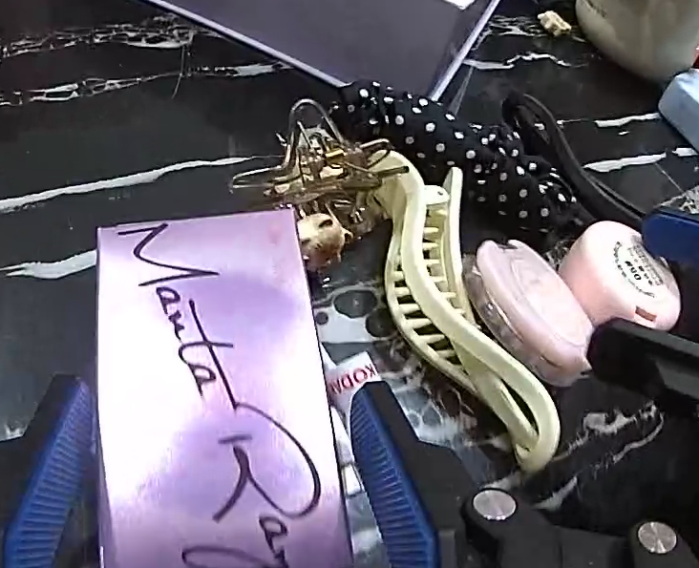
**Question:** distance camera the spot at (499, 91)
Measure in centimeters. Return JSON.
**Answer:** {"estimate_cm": 28.3}

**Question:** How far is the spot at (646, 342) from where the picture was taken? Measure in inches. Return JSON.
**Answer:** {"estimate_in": 5.6}

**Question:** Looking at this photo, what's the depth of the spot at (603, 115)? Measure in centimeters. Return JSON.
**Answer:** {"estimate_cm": 30.6}

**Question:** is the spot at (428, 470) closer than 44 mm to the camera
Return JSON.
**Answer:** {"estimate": false}

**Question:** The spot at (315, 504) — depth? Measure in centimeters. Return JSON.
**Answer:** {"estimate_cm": 11.1}

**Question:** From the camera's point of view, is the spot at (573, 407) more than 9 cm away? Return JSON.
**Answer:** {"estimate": true}

